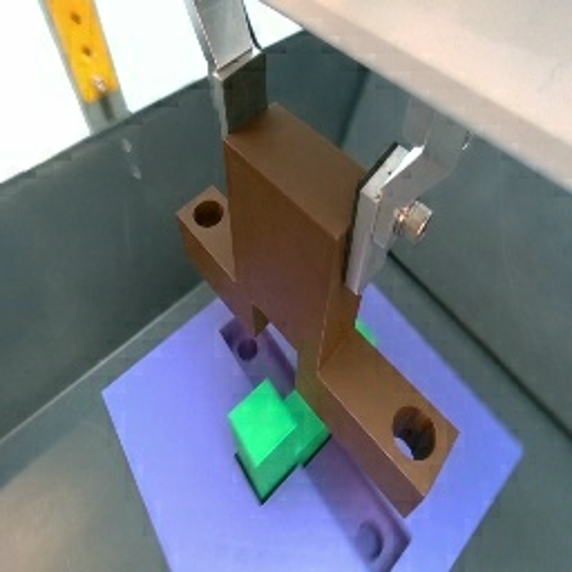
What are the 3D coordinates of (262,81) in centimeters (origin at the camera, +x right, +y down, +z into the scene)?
(-0.7, -6.2, 14.0)

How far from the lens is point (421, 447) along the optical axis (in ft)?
0.553

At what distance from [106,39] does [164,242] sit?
14.1cm

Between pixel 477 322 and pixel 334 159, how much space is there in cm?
28.7

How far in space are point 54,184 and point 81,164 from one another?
0.92 inches

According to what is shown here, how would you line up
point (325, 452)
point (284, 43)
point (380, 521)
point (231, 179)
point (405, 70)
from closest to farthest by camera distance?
point (405, 70) → point (231, 179) → point (380, 521) → point (325, 452) → point (284, 43)

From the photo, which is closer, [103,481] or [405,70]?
[405,70]

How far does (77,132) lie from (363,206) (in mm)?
335

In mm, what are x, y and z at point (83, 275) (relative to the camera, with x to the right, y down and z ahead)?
(-177, -6, 312)

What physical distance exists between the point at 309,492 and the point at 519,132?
22.1 centimetres

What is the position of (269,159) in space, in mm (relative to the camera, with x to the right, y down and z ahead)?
(-4, -36, 133)

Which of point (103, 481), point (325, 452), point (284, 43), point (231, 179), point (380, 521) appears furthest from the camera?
point (284, 43)

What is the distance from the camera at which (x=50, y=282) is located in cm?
29.6

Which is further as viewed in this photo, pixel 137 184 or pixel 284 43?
pixel 284 43

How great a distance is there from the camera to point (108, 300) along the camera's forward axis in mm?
333

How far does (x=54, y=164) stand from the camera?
10.65 inches

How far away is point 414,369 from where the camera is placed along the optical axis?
0.282 metres

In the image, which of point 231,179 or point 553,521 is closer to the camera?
point 231,179

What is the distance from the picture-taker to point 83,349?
33.3 cm

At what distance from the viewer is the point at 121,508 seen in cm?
28.6

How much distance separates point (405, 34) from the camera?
70mm

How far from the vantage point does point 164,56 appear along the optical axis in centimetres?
35.7

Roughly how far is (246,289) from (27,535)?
0.832 feet
